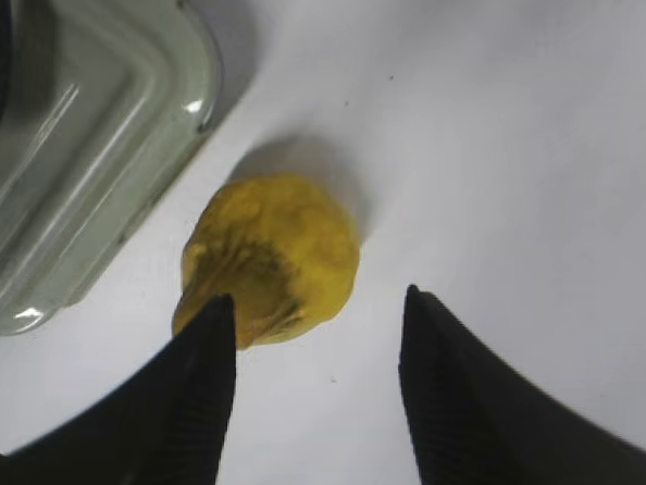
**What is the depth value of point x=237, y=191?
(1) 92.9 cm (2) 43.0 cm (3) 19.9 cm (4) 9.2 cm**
(3)

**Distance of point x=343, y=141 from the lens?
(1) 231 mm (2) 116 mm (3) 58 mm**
(1)

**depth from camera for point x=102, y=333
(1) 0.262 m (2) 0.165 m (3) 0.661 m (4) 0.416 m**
(1)

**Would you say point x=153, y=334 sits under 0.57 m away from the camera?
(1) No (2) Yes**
(2)

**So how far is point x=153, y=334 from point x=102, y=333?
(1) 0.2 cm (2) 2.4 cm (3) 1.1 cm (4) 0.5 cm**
(2)

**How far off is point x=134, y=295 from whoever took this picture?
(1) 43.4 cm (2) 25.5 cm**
(2)

